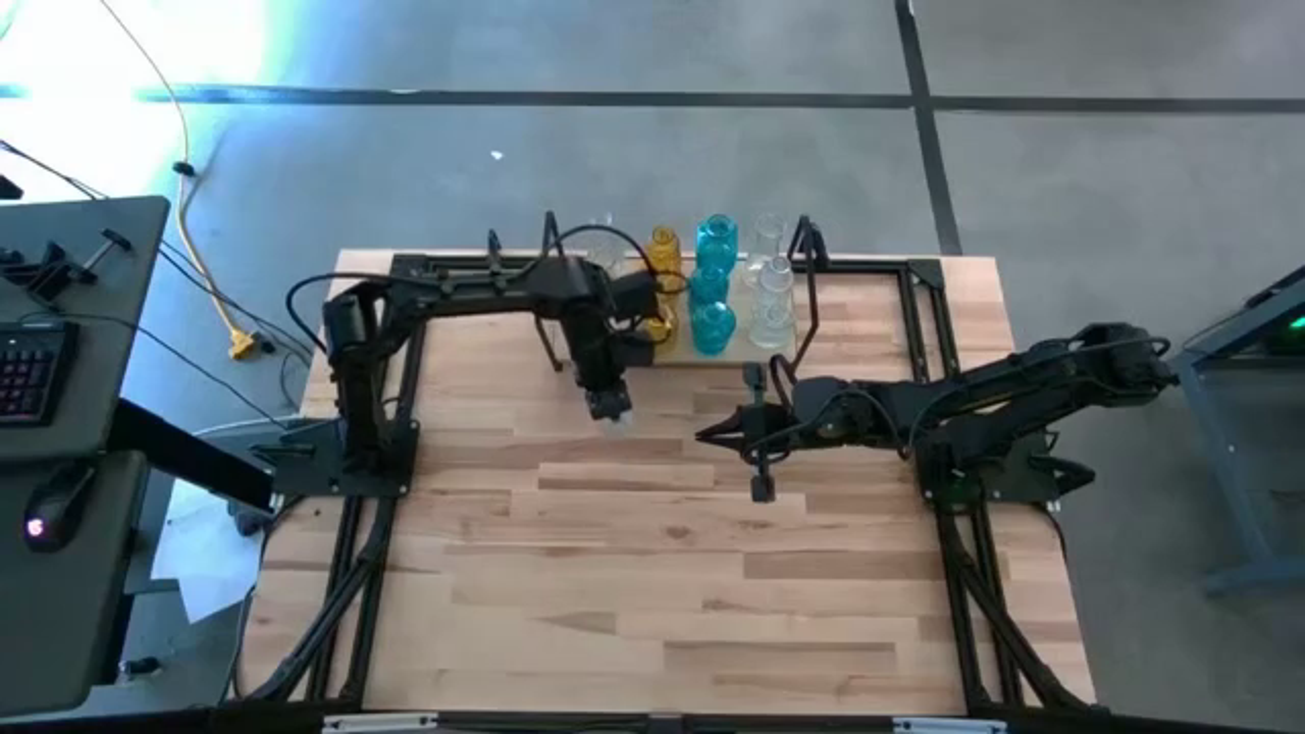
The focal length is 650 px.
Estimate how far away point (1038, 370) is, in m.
0.688
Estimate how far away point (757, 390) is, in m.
0.865
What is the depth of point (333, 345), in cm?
69.6
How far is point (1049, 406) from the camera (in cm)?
78.0
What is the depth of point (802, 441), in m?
0.815
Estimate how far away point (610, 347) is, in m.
0.874
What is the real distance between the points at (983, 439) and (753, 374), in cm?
33.3
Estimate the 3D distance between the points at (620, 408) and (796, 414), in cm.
22.4
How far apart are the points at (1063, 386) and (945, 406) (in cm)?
11.8
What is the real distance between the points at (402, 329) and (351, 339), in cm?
5.3
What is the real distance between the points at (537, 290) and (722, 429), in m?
0.304
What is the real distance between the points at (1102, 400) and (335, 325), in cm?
82.4
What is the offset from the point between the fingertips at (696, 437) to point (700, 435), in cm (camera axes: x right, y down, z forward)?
0.5, -0.4, -0.8
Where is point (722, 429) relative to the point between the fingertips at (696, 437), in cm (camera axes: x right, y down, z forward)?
3.4, -1.3, -2.4
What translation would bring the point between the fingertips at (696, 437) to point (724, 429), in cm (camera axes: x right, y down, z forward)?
3.6, -1.4, -2.6
